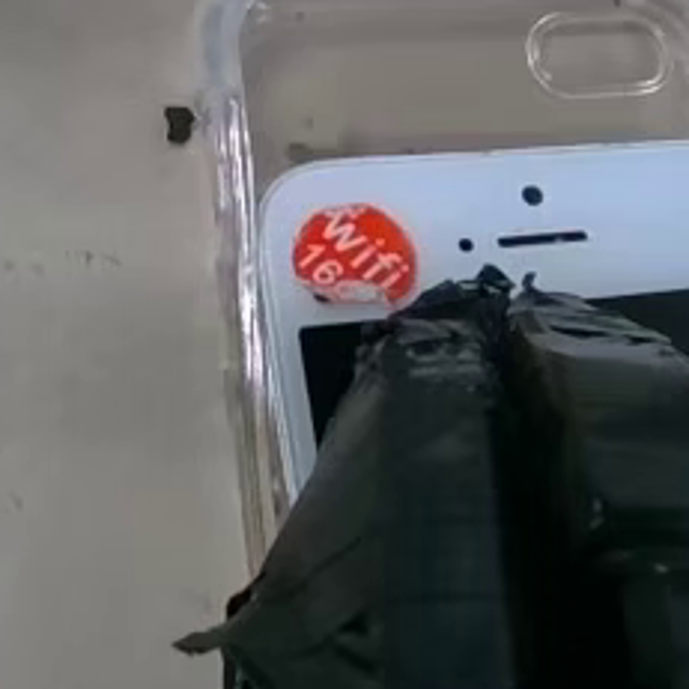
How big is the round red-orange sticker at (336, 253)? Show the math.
Actual size ≈ 1.2 cm
Edges: (293, 253), (413, 253)
Apparent size = 413 - 293 = 120 px
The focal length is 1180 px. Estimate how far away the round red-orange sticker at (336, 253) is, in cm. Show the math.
Distance from the camera = focal length × actual size / apparent size = 1180 × 1.2 / 120 = 11.8 cm
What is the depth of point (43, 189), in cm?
12.0
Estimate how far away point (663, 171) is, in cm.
12.6
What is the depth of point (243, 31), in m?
0.130
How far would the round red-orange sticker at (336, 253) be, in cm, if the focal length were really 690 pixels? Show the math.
Distance from the camera = focal length × actual size / apparent size = 690 × 1.2 / 120 = 6.9 cm
